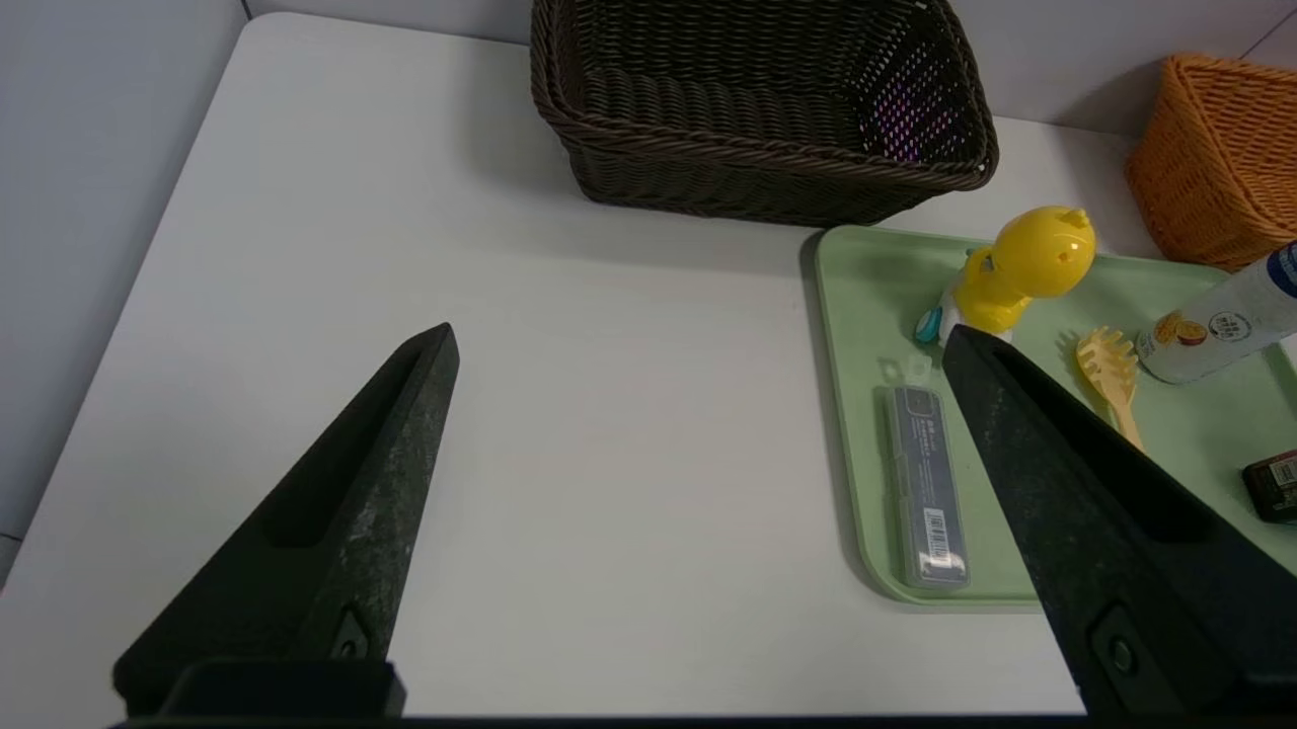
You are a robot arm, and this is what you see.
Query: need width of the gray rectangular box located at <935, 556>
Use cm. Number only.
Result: 3.5
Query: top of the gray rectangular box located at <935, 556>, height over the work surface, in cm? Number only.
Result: 1.8
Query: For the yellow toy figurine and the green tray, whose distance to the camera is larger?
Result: green tray
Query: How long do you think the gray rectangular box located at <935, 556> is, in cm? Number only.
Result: 12.5
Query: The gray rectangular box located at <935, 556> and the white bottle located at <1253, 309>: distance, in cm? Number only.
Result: 27.2
